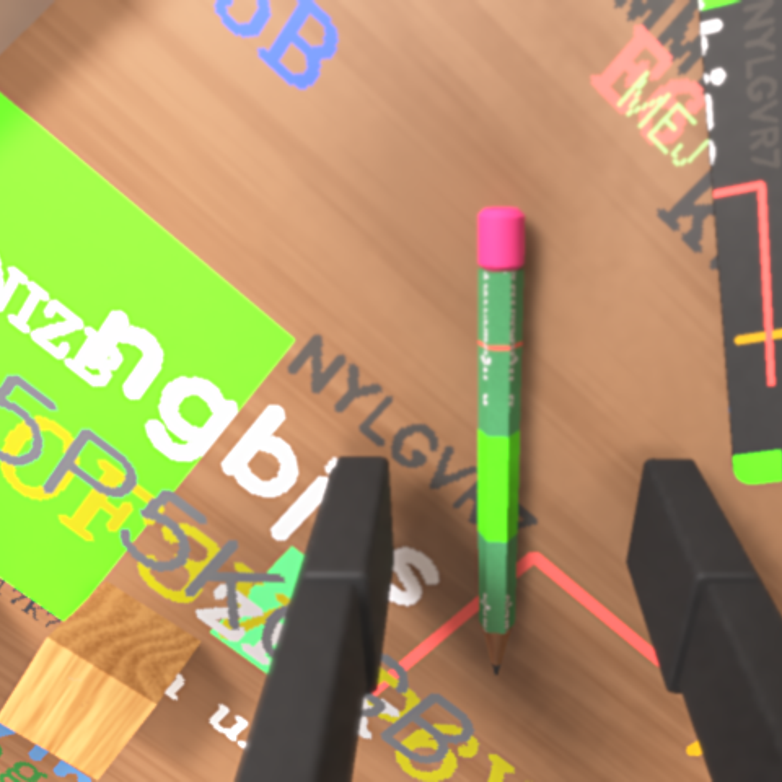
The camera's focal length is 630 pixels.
In my own camera frame, to point at the pencil I have to go up.
In my own camera frame, to point at the block at (96, 680) I have to go down.
In my own camera frame, to point at the spot at (463, 145) I have to go up.
